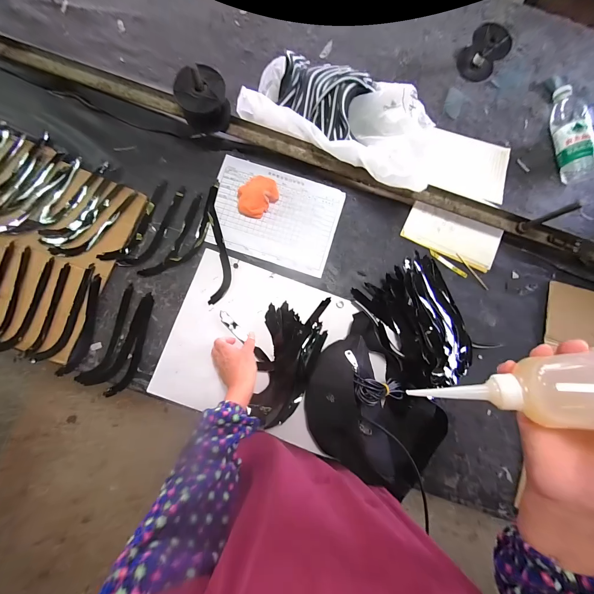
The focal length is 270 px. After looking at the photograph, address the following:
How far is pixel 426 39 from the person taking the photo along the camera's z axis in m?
0.70

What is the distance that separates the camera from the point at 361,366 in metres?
0.49

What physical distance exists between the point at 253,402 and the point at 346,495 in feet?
0.83

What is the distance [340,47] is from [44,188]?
0.78 meters

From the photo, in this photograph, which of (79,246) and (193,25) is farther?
(193,25)

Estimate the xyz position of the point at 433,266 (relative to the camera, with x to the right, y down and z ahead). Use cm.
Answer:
(29.6, -6.7, 58.8)

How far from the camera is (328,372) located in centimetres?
51.1

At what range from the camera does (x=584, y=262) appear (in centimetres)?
62.4

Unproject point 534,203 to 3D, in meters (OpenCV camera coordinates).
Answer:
(0.585, -0.232, 0.669)

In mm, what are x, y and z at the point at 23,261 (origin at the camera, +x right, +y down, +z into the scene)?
(-581, -76, 576)

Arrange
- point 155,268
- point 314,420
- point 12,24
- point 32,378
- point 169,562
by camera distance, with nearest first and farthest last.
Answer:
point 169,562 → point 314,420 → point 155,268 → point 12,24 → point 32,378

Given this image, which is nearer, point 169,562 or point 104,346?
point 169,562

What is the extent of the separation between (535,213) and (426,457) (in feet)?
2.03

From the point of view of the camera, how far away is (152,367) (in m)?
0.56

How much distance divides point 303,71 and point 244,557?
854 millimetres

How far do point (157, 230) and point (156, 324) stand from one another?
0.673ft

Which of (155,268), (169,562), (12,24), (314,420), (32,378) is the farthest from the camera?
(32,378)

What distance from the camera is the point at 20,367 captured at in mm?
1277

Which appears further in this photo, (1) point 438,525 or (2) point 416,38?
(1) point 438,525

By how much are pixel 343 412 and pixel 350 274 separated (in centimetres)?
28.8

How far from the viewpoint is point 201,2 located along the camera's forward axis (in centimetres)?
68.4

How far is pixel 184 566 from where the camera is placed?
24.5 cm

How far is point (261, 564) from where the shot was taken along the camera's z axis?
213mm
